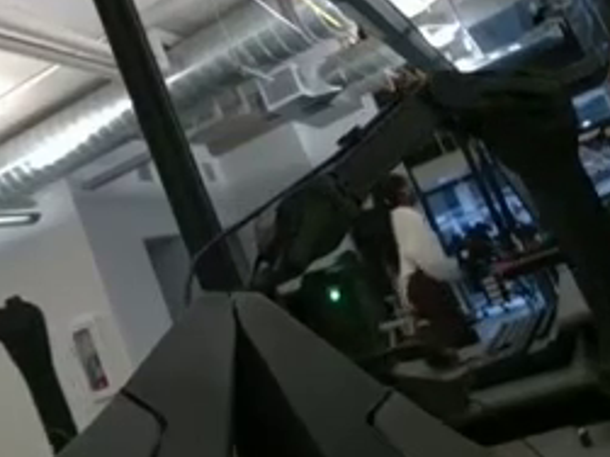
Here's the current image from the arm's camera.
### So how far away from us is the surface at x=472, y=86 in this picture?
0.735 m

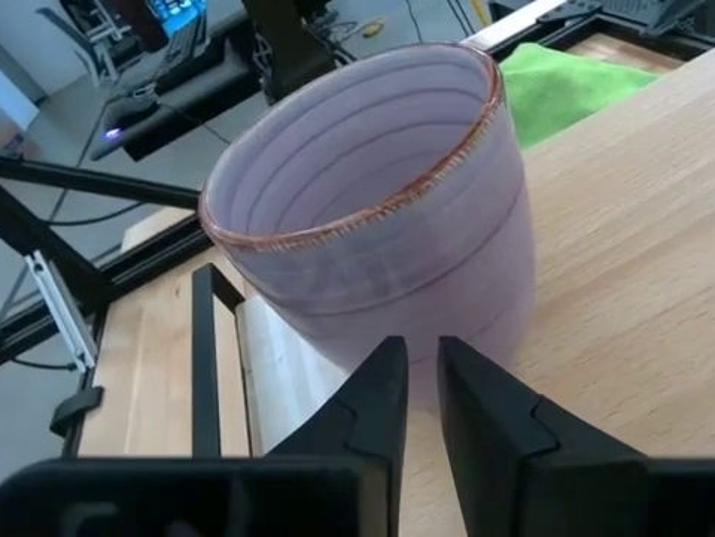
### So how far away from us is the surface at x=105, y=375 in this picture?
0.557 m

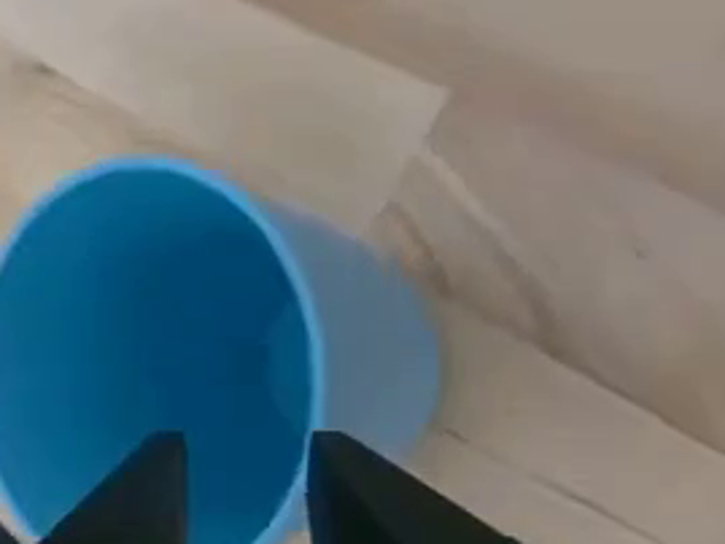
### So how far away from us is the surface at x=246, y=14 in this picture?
0.253 m

